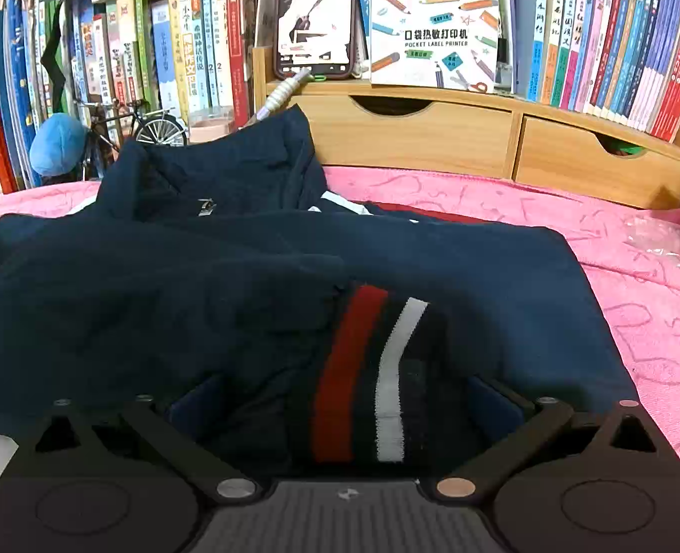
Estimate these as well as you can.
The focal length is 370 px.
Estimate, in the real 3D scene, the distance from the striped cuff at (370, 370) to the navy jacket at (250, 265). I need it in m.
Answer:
About 0.070 m.
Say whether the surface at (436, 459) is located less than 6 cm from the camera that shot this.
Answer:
No.
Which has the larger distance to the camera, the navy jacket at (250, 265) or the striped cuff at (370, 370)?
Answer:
The navy jacket.
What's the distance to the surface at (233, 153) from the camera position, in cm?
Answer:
About 28.8 cm.
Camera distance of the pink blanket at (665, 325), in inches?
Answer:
About 6.8 in.
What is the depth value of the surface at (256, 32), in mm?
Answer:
About 290 mm.
